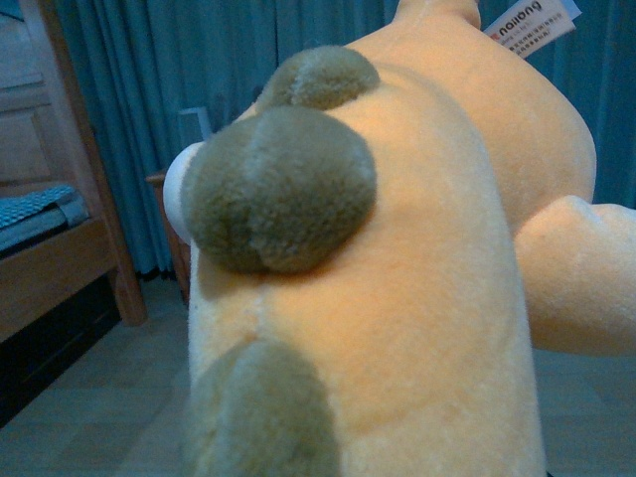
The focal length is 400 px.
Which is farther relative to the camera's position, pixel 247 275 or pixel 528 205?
pixel 528 205

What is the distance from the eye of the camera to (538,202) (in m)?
0.118

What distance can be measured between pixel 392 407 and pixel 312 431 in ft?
0.044

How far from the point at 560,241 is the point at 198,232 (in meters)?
0.101

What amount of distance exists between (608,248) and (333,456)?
0.097 m

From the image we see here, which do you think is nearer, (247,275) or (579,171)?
(247,275)

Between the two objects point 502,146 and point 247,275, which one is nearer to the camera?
point 247,275

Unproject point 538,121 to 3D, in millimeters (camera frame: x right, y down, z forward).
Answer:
(68, -38, 121)

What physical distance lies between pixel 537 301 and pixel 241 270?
89 millimetres

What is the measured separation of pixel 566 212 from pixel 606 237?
0.012m

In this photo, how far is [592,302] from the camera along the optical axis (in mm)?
108

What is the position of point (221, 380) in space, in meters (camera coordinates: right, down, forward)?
(-0.017, 0.024, 0.068)

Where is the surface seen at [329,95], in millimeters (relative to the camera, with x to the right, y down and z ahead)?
(2, -29, 77)

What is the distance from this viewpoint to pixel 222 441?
0.060m

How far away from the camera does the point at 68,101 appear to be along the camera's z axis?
1.060m

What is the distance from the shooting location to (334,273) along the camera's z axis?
69 mm

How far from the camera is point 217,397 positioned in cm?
6.6

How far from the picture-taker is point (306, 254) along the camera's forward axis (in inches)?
2.60

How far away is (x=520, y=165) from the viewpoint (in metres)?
0.114

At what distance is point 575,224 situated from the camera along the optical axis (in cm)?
11.4

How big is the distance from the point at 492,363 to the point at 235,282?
1.98 inches
